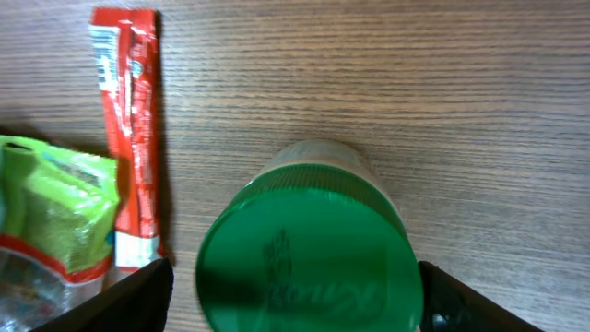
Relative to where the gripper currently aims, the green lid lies 0.005 m right and 0.013 m up.
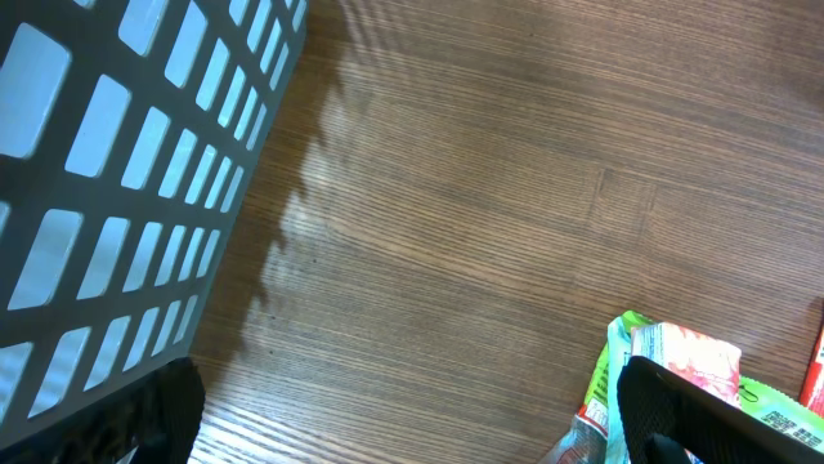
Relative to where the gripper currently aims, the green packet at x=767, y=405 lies 0.216 m right and 0.132 m down.
